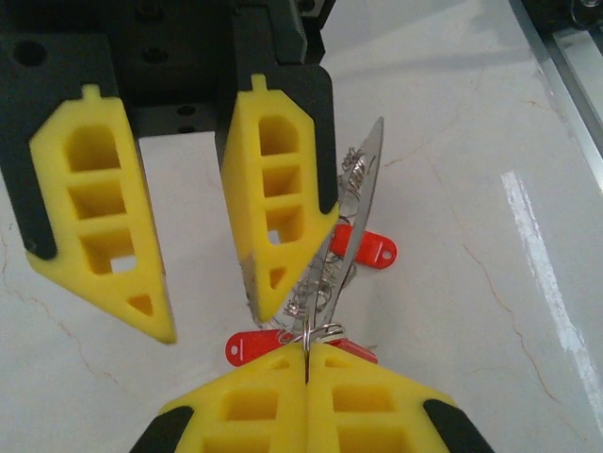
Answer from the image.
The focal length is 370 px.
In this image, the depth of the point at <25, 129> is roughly 7.7cm.
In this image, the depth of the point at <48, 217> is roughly 8.0cm.
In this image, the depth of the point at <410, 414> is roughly 6.0cm.
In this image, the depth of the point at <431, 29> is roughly 30.6cm.
